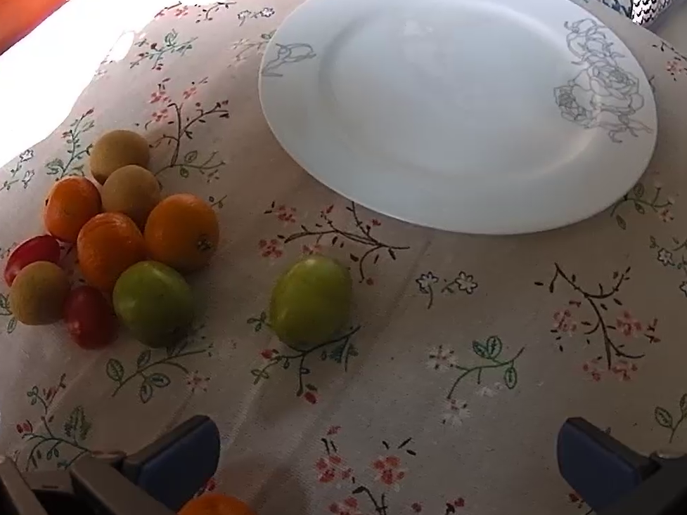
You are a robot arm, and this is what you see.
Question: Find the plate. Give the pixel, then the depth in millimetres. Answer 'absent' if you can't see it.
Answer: <394, 163>, 222 millimeters

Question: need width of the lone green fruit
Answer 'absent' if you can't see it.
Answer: 29 millimeters

